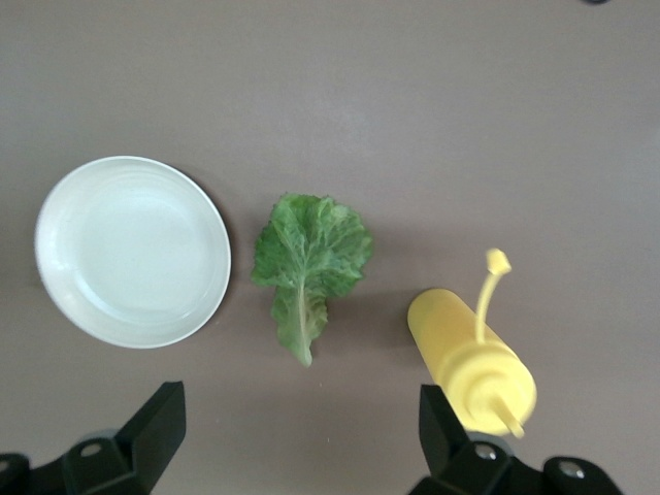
What's the camera depth reading for the point at (354, 56)? Use a full sentence.
Answer:
The point at (354, 56) has a depth from the camera of 15.4 in.
What's the camera depth reading for the point at (409, 386)? Use a full sentence.
Answer:
The point at (409, 386) has a depth from the camera of 17.7 in.
What's the camera depth reading for the point at (266, 431)? Use a full sentence.
Answer:
The point at (266, 431) has a depth from the camera of 18.1 in.
What's the camera depth reading for the point at (161, 418)? Use a full sentence.
Answer:
The point at (161, 418) has a depth from the camera of 5.1 in.
